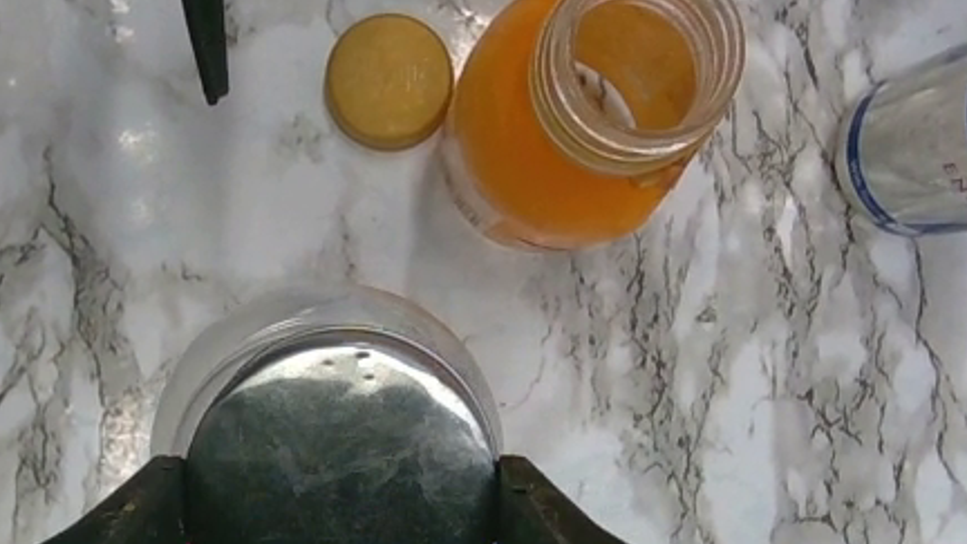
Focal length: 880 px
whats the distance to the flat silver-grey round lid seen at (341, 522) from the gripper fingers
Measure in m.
0.011

